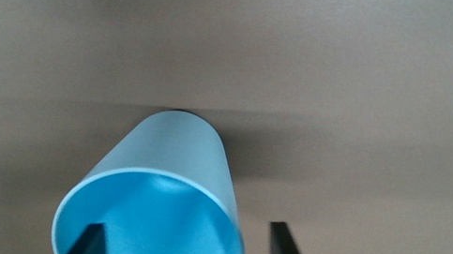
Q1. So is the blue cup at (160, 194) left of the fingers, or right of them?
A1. left

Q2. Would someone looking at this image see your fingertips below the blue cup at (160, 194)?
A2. yes

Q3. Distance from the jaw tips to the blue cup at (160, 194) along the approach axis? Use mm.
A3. 59

